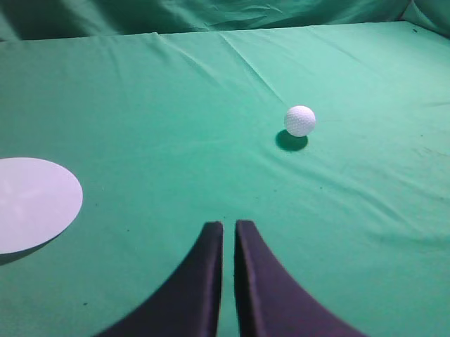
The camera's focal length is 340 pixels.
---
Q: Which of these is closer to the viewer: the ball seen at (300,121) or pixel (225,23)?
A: The ball seen at (300,121) is nearer the lens.
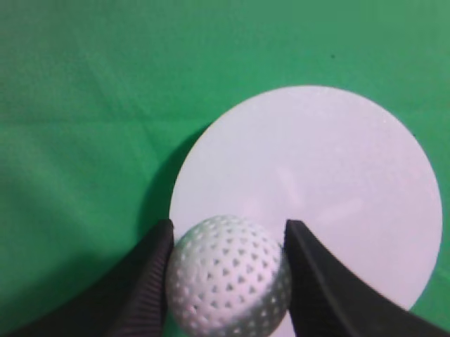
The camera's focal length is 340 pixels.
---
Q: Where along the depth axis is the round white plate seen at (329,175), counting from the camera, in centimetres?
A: Somewhere near 15.6cm.
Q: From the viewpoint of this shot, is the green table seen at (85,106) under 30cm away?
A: yes
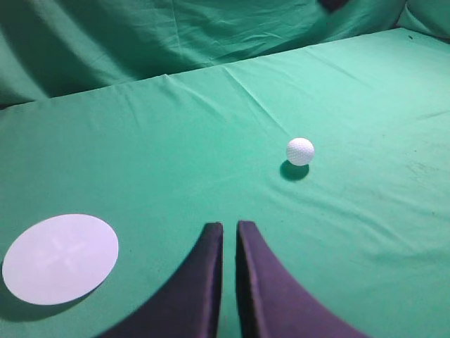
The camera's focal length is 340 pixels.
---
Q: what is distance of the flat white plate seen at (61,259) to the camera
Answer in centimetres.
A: Depth: 38.4cm.
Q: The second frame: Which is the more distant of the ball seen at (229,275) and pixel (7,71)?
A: Pixel (7,71) is more distant.
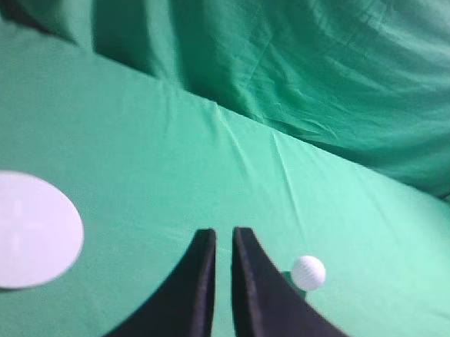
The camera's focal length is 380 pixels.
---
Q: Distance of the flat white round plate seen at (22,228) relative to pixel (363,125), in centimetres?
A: Around 70.1cm.
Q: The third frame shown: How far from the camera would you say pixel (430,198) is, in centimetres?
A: That's 45.1cm.
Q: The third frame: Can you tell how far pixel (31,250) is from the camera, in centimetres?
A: 38.8cm from the camera.
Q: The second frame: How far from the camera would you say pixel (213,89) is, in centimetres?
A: 16.9cm from the camera.
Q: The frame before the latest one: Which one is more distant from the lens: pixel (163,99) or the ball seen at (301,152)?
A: Pixel (163,99), I'd say.
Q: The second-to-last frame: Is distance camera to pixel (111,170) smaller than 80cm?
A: yes
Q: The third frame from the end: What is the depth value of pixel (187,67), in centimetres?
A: Approximately 17.1cm.
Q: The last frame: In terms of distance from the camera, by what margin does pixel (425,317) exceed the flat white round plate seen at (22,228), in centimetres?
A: Around 22.0cm, I think.
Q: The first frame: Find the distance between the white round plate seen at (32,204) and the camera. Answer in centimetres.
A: Roughly 32.3cm.
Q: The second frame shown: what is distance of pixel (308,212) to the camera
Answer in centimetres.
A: Somewhere near 15.7cm.
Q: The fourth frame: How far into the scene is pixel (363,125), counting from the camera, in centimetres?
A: That's 82.4cm.
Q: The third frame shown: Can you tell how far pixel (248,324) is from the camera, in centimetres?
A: Somewhere near 8.2cm.
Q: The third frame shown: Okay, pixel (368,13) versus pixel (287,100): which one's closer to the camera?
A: Pixel (287,100), it seems.
